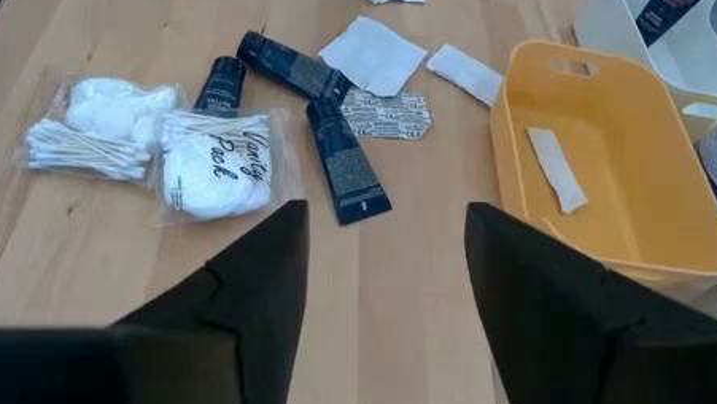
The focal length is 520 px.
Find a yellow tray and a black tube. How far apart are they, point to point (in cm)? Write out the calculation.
Yellow tray: pixel (649, 228), depth ≈ 42.2 cm
Black tube: pixel (358, 194), depth ≈ 40.0 cm
Gap across the image ≈ 24.2 cm
Depth gap = 42.2 − 40.0 = 2.2 cm
Distance = √(gap across the image² + depth gap²) = √(24.2² + 2.2²) = 24.3 cm
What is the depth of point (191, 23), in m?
0.48
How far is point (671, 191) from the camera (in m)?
0.41
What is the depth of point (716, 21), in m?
2.34
